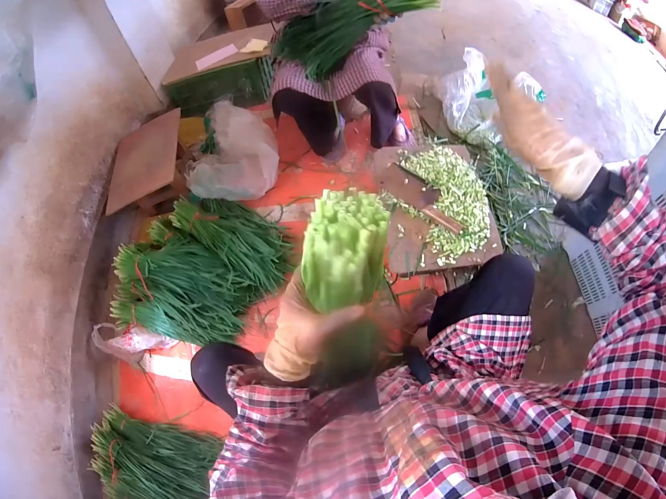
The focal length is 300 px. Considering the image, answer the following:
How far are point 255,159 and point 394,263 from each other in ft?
2.018

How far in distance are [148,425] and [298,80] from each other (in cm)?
113.8

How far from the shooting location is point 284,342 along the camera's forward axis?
0.342 meters

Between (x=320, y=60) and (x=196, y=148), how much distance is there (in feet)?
2.405

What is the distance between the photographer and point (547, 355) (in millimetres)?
744

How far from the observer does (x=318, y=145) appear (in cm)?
107.1

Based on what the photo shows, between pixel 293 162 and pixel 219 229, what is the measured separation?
417 mm

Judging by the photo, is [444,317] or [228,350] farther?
[444,317]

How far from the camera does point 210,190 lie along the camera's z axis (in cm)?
96.7

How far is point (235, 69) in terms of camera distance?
1.117 m

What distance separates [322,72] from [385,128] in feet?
0.998

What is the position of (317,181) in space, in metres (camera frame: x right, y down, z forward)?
(-0.058, -0.241, 1.049)

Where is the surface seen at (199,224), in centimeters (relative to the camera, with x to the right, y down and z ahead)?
(-44.3, -8.0, 92.4)

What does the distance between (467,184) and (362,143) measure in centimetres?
45.8

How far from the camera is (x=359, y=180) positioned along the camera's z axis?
104.9 centimetres

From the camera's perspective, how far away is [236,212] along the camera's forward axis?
0.989 meters

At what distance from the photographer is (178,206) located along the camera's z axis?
96.1cm

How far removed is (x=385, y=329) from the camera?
83.2cm

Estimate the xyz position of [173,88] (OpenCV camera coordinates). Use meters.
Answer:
(-0.793, -0.782, 1.163)
